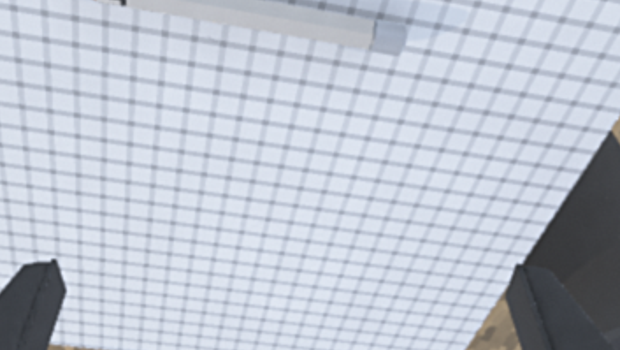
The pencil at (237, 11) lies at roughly twenty-one centimetres from the camera.
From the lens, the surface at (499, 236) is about thirty centimetres away.
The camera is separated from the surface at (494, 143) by twenty-six centimetres.
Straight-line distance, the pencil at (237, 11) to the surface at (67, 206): twelve centimetres.
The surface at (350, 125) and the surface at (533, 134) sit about seven centimetres from each other.
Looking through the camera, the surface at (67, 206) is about twenty-eight centimetres away.
